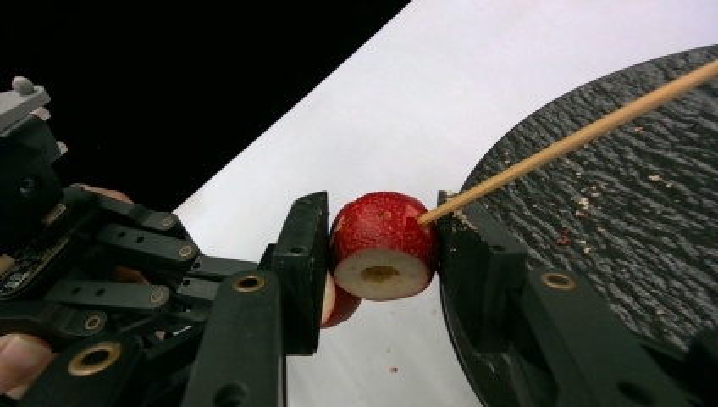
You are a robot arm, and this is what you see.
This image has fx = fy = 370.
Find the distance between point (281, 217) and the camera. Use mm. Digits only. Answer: 322
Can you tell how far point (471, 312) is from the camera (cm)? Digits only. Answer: 8.1
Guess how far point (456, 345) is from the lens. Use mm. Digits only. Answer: 152
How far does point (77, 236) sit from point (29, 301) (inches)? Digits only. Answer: 1.3
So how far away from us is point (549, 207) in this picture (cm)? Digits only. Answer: 17.9
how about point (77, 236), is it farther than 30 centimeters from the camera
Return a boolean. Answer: false
